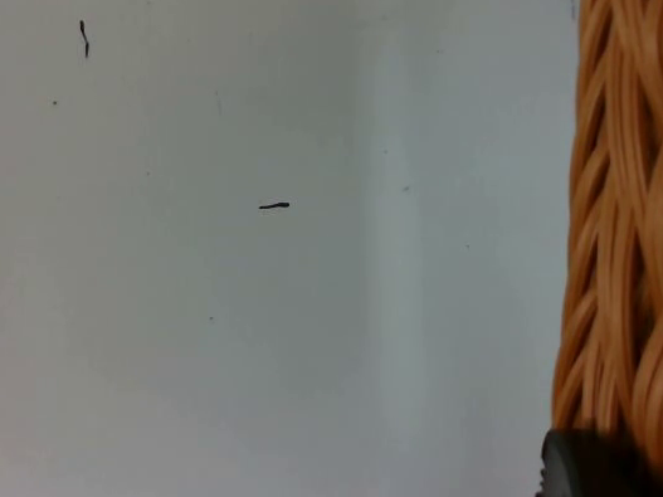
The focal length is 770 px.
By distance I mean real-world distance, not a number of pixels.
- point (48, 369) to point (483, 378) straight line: 216 mm
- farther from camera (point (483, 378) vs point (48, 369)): point (483, 378)
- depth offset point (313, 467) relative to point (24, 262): 64 mm
